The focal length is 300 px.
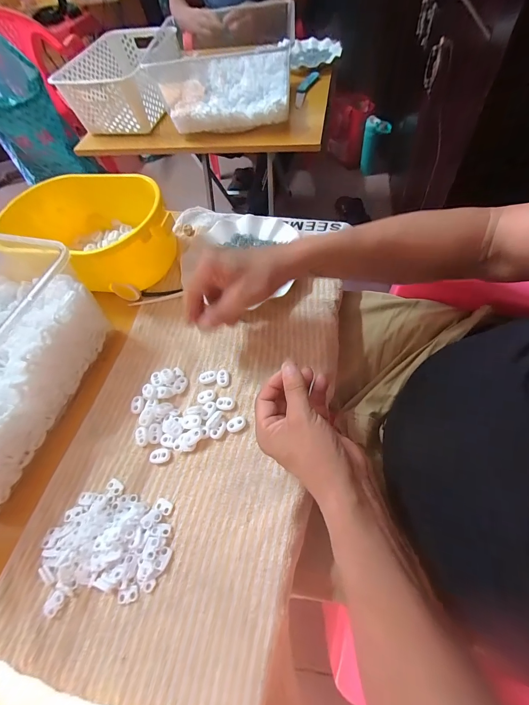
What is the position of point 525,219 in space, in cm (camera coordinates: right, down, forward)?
(25.3, -12.9, 26.9)

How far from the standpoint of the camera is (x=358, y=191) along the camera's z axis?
146.1cm

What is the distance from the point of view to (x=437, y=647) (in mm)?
201

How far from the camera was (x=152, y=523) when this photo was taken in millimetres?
314

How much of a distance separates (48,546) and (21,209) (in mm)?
473

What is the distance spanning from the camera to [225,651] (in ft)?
0.870

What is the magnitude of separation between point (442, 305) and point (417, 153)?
1.274m

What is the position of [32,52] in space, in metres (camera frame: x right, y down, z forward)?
(-0.842, -1.101, 1.115)

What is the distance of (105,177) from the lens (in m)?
0.462

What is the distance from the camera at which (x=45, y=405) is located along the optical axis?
1.179ft

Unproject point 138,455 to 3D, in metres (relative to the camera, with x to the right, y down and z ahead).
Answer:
(-0.144, 0.118, 0.359)

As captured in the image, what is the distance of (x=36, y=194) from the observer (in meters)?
0.470

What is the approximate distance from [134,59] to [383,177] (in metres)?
1.113

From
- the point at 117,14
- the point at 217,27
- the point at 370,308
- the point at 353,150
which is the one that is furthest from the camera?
the point at 117,14

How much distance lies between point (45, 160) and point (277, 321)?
1277 mm

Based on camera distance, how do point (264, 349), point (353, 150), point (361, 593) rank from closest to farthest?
point (361, 593) < point (264, 349) < point (353, 150)

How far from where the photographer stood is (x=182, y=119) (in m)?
0.647

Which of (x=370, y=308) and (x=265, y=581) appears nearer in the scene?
(x=265, y=581)

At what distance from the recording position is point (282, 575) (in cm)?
28.1

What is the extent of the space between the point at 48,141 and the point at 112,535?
4.313 feet

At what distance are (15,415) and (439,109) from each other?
1.592 meters

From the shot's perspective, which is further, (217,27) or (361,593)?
(217,27)

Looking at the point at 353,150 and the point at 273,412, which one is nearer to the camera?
the point at 273,412
